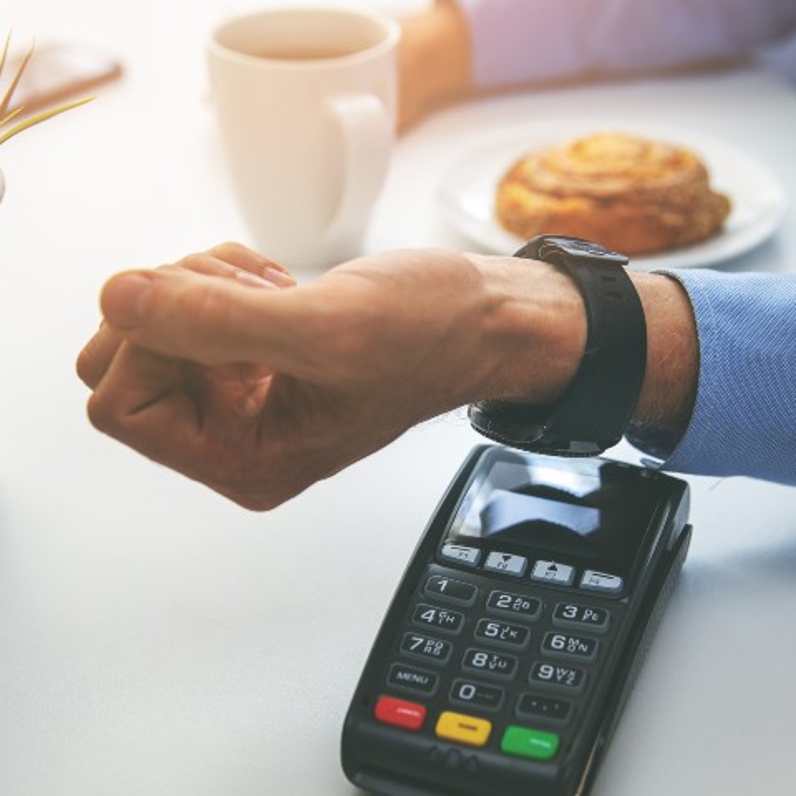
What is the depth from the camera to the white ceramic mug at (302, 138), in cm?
76.1
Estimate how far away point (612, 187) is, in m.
0.786
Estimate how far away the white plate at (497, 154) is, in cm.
86.0
